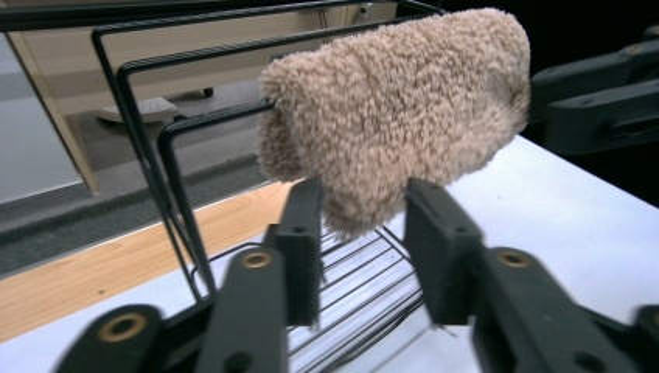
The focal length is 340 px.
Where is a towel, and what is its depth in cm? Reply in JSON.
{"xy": [397, 117], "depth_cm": 13.6}
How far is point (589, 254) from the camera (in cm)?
42.6
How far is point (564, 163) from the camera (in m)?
0.579
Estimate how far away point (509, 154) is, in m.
0.589
